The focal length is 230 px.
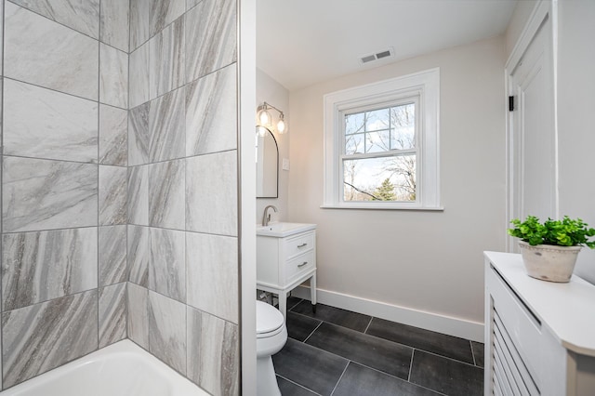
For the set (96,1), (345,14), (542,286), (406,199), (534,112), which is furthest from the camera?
(406,199)

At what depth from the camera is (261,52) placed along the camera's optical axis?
6.70 ft

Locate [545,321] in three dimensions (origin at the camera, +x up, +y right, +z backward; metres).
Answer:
(-0.26, 0.52, -0.48)

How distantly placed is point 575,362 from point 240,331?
82 cm

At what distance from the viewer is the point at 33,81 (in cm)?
91

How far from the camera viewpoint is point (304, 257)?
2.17 metres

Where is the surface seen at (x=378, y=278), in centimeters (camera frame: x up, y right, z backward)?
(-76, 77, -221)

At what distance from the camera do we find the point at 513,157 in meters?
1.65

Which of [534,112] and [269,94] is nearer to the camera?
[534,112]

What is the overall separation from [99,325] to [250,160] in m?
1.09

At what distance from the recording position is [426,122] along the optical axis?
6.64 feet

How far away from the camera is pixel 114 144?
1144 mm

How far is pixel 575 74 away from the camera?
2.80ft

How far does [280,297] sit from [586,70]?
1977mm

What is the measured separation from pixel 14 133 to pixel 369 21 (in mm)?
2053

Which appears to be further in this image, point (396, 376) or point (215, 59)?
point (396, 376)

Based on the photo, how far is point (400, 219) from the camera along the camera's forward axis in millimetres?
2119

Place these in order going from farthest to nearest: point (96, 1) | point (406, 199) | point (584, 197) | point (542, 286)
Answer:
1. point (406, 199)
2. point (96, 1)
3. point (584, 197)
4. point (542, 286)

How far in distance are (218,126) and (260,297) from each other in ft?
6.14

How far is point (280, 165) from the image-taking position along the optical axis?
2529mm

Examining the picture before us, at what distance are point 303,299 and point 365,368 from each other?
109cm

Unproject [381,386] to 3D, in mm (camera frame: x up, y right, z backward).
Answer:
(-1129, 504, -1391)
